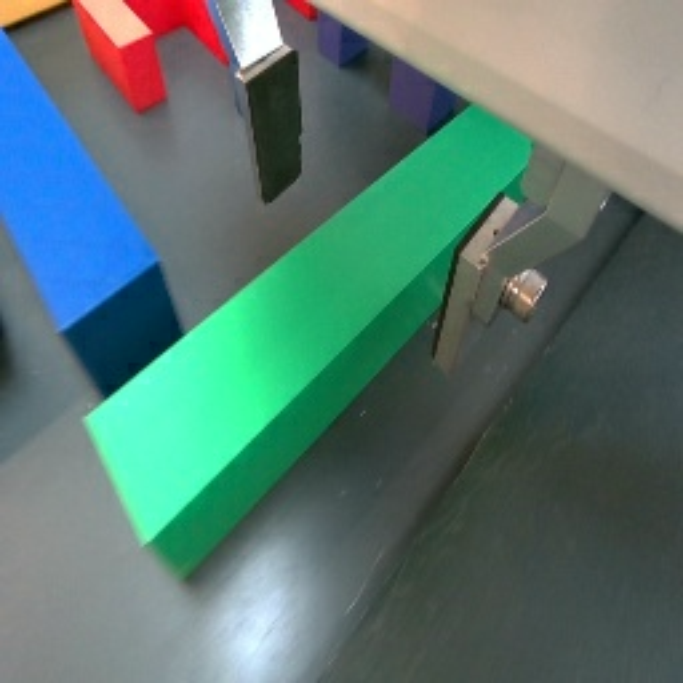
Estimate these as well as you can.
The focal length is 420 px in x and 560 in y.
The camera is separated from the spot at pixel (20, 278) by 7.6 inches.
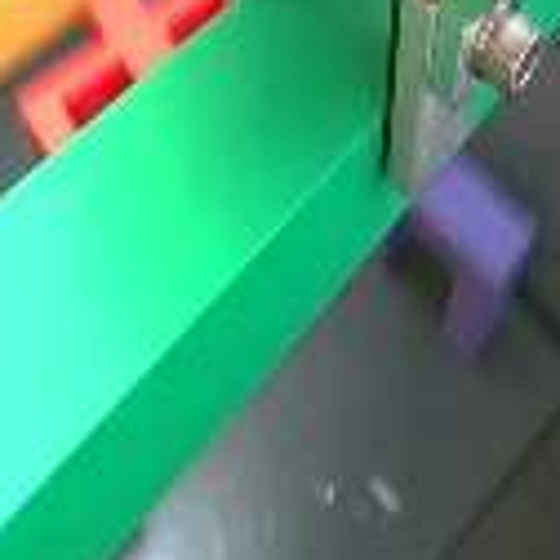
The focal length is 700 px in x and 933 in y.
The camera is separated from the spot at pixel (60, 446) by 4.3 inches.
